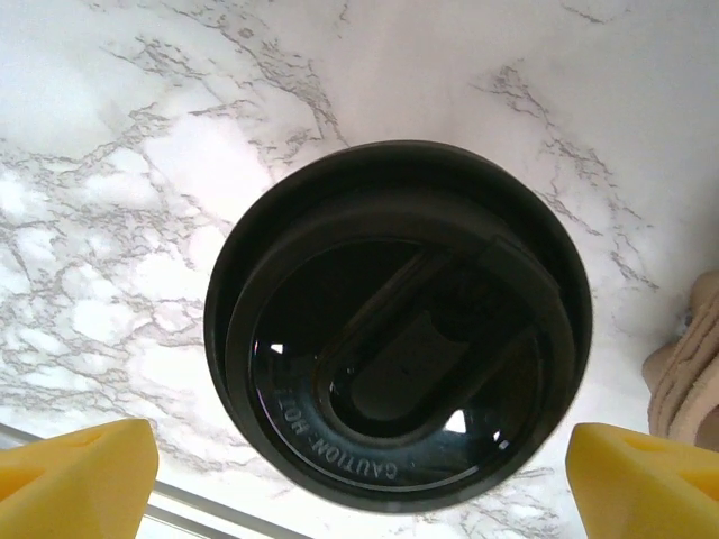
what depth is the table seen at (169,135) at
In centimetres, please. 19.7 centimetres.
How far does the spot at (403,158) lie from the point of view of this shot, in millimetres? 105 millimetres.
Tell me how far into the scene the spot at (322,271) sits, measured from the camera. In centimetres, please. 9.2 centimetres.
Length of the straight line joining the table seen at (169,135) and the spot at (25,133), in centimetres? 6.7 centimetres.
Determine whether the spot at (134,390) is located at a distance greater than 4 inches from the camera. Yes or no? Yes.
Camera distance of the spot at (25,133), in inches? 7.8 inches.
